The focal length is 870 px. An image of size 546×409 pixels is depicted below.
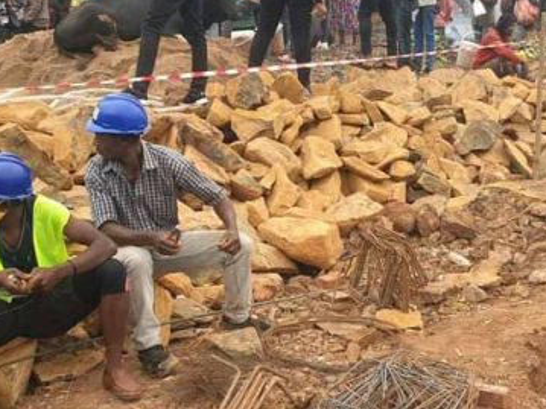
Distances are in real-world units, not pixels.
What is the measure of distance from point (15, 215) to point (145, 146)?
874mm

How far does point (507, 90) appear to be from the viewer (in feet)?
34.7

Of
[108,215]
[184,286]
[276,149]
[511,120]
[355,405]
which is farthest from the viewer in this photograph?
[511,120]

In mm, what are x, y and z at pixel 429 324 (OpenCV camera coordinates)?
(954, 731, 5215)

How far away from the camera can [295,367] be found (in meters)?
4.51

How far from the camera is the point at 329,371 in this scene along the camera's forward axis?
443 centimetres

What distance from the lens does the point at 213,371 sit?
4331 mm

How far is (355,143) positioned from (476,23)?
8.45 metres

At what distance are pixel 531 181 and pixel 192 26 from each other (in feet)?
11.4

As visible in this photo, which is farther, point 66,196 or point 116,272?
point 66,196

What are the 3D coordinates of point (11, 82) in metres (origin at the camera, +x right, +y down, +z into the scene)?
(-2.81, -1.31, 9.85)

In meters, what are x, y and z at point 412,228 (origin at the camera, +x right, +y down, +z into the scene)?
(1.11, 0.19, 6.84)

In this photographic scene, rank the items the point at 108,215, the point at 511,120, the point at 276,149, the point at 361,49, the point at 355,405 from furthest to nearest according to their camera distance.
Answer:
the point at 361,49, the point at 511,120, the point at 276,149, the point at 108,215, the point at 355,405

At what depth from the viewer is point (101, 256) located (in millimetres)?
4242

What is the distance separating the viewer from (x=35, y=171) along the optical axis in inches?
246

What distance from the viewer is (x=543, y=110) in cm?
1031

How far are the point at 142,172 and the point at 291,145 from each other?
3.19m

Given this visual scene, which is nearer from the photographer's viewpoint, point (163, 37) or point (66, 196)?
point (66, 196)

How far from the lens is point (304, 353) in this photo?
4.71 metres

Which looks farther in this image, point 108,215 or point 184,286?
point 184,286

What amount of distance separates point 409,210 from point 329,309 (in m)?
1.85

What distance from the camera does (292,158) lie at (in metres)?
7.47

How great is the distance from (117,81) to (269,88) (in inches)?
55.1
